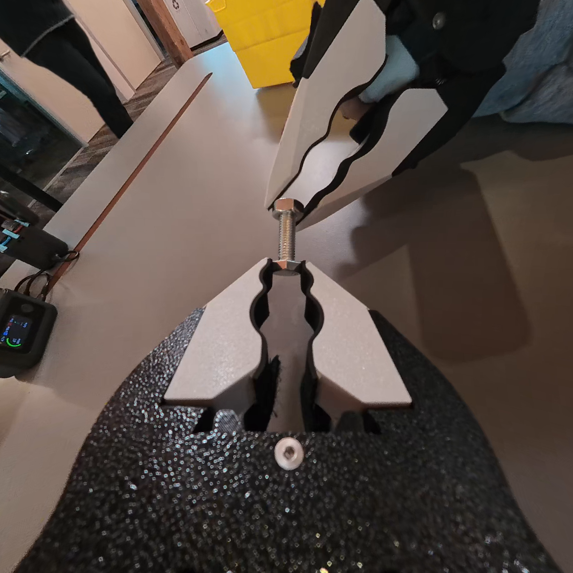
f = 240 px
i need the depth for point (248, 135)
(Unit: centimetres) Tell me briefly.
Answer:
About 32.5 cm from the camera.
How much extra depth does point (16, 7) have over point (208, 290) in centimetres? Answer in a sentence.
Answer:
I'd say 99.7 cm.
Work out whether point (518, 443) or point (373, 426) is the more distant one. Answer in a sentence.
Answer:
Point (518, 443) is the farther one.
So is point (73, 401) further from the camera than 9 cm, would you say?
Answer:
yes
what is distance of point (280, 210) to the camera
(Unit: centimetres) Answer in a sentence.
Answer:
The depth is 13.6 cm.
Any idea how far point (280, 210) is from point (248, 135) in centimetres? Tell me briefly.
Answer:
Estimated: 25.3 cm.
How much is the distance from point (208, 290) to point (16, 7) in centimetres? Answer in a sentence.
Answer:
I'd say 215.3 cm.
